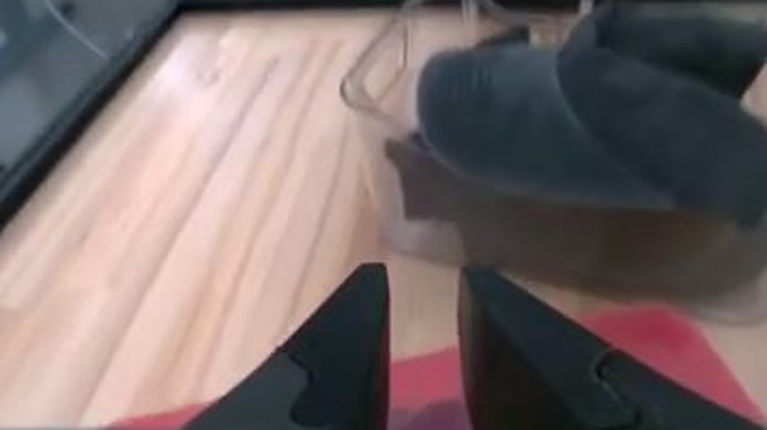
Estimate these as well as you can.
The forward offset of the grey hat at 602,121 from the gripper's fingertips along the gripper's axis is 229 millimetres.
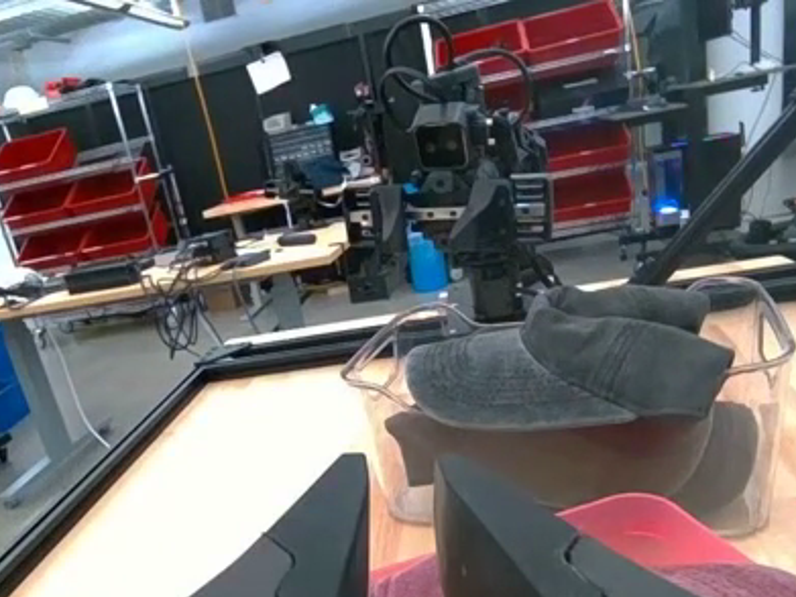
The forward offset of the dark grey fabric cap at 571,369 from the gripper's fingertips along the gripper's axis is 252 millimetres.
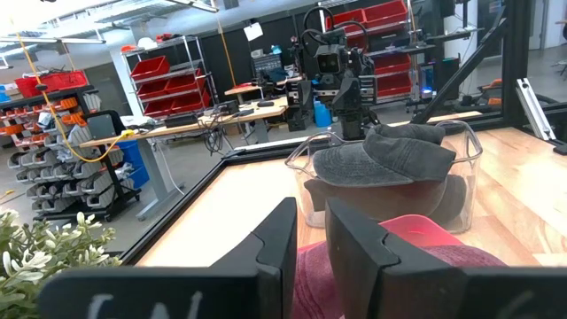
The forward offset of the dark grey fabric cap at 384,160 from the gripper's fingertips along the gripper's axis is 252 millimetres.
